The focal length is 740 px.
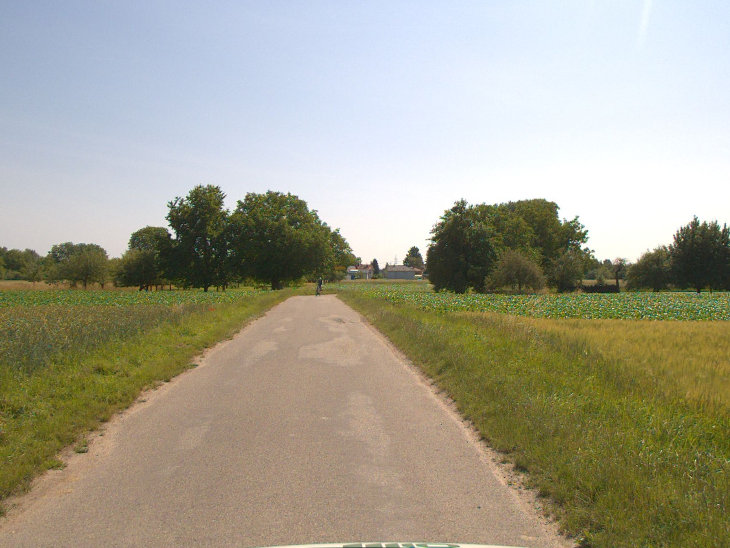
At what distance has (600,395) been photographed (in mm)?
7678

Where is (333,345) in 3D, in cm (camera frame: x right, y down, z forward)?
(-67, 145, 1579)

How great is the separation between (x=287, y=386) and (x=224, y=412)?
170 cm

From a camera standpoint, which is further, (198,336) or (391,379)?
(198,336)

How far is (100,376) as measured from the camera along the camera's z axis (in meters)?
10.5

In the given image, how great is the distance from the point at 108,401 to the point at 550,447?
5.05 meters

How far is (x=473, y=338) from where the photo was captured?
13.4 metres

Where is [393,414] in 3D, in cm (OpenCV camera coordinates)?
(32, 149, 818)

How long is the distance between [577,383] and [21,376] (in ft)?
23.4

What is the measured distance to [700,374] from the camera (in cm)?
942

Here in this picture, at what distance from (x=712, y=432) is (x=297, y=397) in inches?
189

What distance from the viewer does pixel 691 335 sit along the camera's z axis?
16.5 m

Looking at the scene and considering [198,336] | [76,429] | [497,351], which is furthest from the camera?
[198,336]

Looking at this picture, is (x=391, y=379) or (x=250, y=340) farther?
(x=250, y=340)

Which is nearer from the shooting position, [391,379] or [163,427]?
[163,427]

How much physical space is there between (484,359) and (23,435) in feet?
20.9

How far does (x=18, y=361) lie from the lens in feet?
33.6

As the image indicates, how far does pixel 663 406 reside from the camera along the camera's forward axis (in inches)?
283

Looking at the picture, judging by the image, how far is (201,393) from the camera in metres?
9.77

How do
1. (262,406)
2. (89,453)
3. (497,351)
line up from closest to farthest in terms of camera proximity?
(89,453)
(262,406)
(497,351)

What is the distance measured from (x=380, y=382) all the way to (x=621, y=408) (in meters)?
4.15

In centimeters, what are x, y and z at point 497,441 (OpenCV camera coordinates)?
(121, 145, 671)

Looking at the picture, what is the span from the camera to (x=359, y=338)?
694 inches
